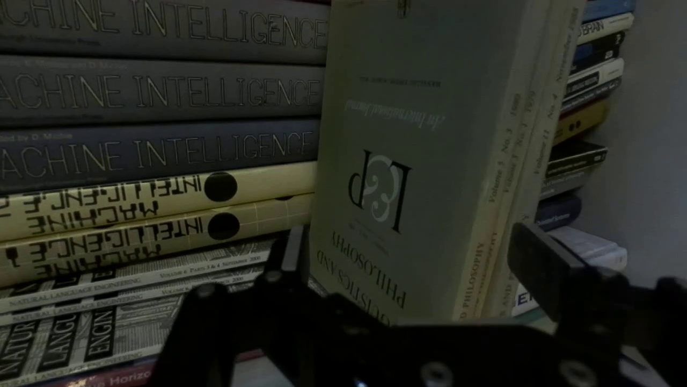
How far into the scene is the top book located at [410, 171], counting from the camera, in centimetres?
19.4 centimetres from the camera.
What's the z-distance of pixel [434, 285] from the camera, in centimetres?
It's about 18.2 centimetres away.
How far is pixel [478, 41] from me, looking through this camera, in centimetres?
I'd estimate 15.1 centimetres.
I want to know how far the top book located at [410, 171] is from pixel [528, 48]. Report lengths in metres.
About 0.078 metres.
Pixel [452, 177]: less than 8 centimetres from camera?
No.
